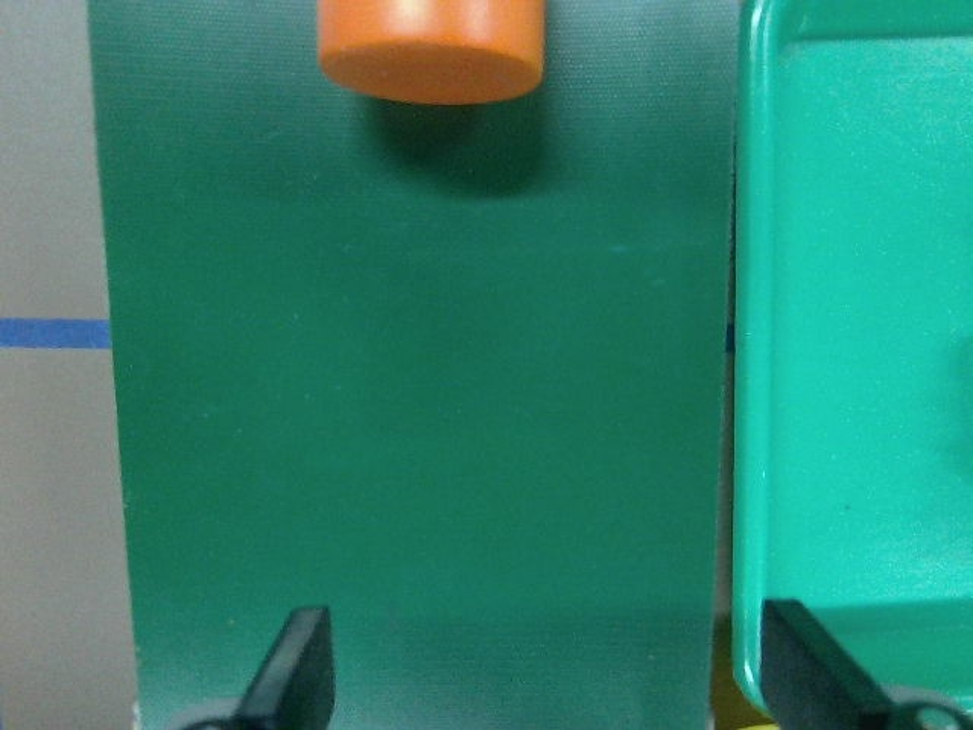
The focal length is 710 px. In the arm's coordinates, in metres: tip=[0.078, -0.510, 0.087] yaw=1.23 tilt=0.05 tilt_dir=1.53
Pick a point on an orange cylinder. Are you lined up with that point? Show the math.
Orange cylinder: at (420, 52)
Spot straight below the gripper: (531, 578)
Offset right in the picture ≈ -0.023 m
Offset up in the picture ≈ 0.118 m
Picture right, in the arm's axes = (cos(yaw), sin(yaw)) = (cos(1.23), sin(1.23)) = (0.334, 0.942)
Picture up, in the arm's axes = (-sin(yaw), cos(yaw)) = (-0.942, 0.334)
Move = offset right · picture right + offset up · picture up = -0.023 · (0.334, 0.942) + 0.118 · (-0.942, 0.334) = (-0.119, 0.018) m
Target = tip + move = (0.078, -0.510) + (-0.119, 0.018) = (-0.041, -0.492) m
Length of the move = √((-0.119)² + 0.018²) = 0.120 m
Lined up (within 0.02 m)? 0.120 ≥ 0.02, so no
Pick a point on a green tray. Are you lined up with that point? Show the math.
Green tray: at (856, 152)
Spot straight below the gripper: (531, 578)
Offset right in the picture ≈ 0.117 m
Offset up in the picture ≈ 0.118 m
Picture right, in the arm's axes = (cos(yaw), sin(yaw)) = (cos(1.23), sin(1.23)) = (0.334, 0.942)
Picture up, in the arm's axes = (-sin(yaw), cos(yaw)) = (-0.942, 0.334)
Move = offset right · picture right + offset up · picture up = 0.117 · (0.334, 0.942) + 0.118 · (-0.942, 0.334) = (-0.072, 0.150) m
Target = tip + move = (0.078, -0.510) + (-0.072, 0.150) = (0.006, -0.360) m
Length of the move = √((-0.072)² + 0.150²) = 0.166 m
Lined up (within 0.02 m)? 0.166 ≥ 0.02, so no
